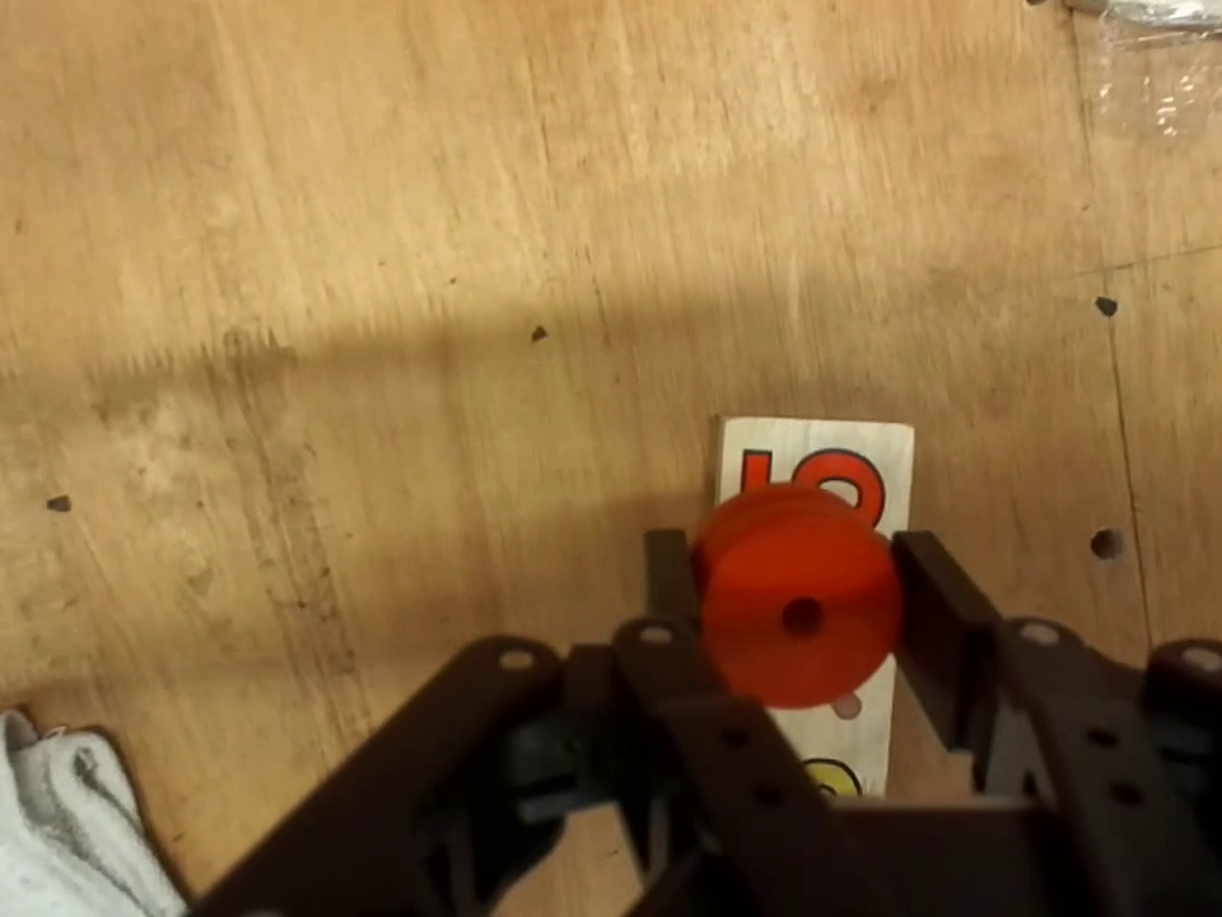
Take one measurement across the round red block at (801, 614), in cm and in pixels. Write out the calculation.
True span ≈ 4.0 cm
Edges: (786, 484), (813, 707)
Span in pixels = √((813 - 786)² + (707 - 484)²) = 225 px
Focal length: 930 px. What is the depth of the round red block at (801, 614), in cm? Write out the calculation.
Depth = focal length · true span / span in pixels = 930 · 4.0 / 225 = 16.5 cm
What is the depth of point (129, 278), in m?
0.26
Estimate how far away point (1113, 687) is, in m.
0.12
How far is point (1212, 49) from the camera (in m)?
0.26
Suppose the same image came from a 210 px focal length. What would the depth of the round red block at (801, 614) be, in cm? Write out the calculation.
Depth = focal length · true span / span in pixels = 210 · 4.0 / 225 = 3.7 cm
